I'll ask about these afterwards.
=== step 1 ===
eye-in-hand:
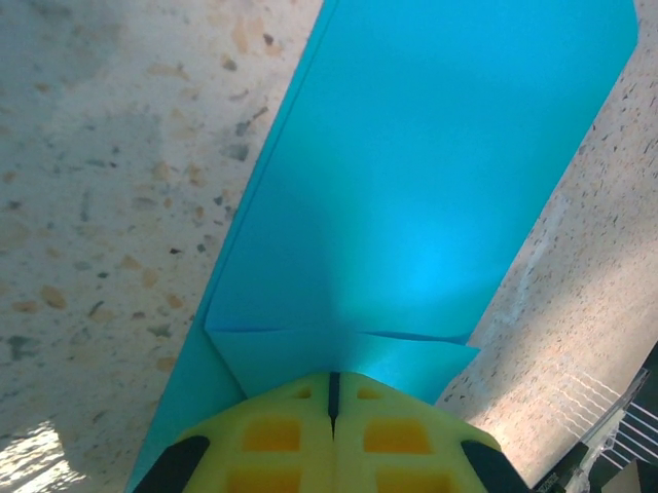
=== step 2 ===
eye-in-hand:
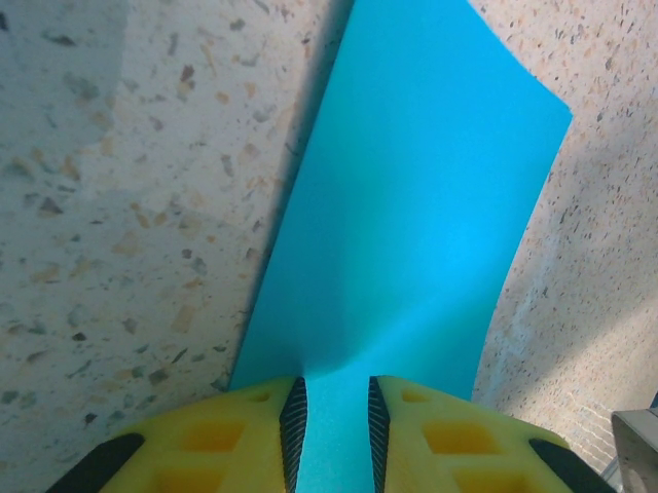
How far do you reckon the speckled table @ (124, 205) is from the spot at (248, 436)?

Just about 4 cm.

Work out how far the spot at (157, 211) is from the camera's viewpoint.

That's 6 cm.

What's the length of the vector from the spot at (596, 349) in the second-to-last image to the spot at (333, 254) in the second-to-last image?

It comes to 28 cm.

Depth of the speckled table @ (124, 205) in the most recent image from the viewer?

Roughly 6 cm from the viewpoint.

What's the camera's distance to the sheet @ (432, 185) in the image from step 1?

9 cm from the camera.

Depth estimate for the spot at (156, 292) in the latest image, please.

About 7 cm from the camera.

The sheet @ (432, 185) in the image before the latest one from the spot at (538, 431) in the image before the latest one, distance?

~27 cm

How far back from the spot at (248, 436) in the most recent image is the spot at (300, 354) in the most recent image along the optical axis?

Approximately 3 cm.

